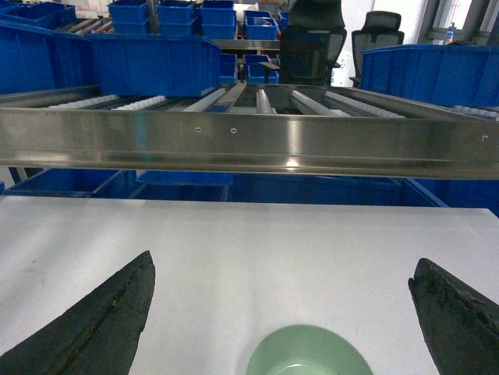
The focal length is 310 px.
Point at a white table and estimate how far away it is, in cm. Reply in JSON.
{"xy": [249, 258], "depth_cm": 48.4}
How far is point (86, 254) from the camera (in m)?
0.47
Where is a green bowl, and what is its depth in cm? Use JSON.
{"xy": [309, 354], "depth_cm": 33.8}
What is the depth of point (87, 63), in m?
1.03
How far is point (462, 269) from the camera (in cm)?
47.9
